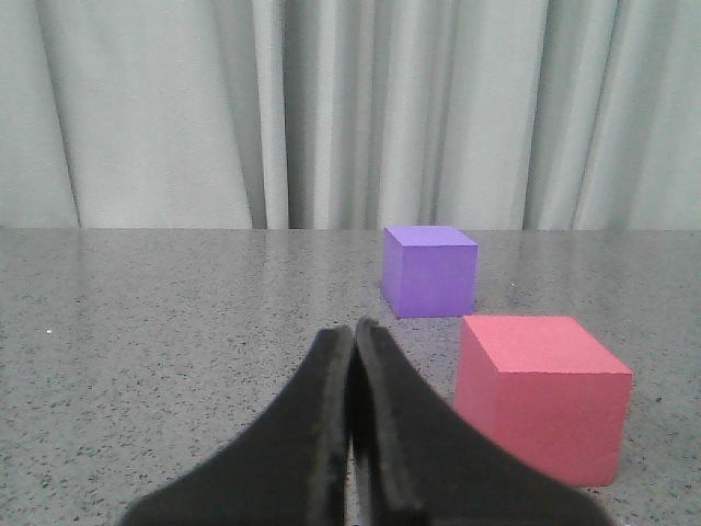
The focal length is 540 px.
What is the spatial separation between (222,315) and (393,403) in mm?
350

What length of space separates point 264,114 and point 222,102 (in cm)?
4.8

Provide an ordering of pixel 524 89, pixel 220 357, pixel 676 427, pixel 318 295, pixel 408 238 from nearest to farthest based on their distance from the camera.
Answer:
pixel 676 427, pixel 220 357, pixel 408 238, pixel 318 295, pixel 524 89

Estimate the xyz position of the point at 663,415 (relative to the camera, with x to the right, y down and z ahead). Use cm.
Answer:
(17.7, 10.0, 30.7)

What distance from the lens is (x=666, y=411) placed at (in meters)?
0.312

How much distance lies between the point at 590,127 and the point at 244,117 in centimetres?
43.2

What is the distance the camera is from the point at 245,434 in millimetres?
74

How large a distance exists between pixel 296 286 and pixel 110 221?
0.296m

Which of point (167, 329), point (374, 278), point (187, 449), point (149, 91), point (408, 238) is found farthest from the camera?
point (149, 91)

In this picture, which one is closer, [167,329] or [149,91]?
[167,329]

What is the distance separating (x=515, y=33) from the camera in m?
0.636

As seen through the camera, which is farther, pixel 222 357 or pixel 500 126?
pixel 500 126

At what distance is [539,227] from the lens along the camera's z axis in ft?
2.370

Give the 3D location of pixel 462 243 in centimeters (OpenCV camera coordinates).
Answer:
(8.6, 0.4, 41.3)

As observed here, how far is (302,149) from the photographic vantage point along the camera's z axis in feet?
2.181

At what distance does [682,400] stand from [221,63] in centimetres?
53.6

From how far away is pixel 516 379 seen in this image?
23.2cm

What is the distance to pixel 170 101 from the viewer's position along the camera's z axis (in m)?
0.610

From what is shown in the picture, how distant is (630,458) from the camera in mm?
269

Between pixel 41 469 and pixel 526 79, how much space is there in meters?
0.609

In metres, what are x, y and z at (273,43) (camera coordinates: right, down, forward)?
(-0.087, -0.217, 0.599)

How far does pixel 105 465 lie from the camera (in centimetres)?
25.1

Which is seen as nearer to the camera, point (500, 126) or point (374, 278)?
point (374, 278)
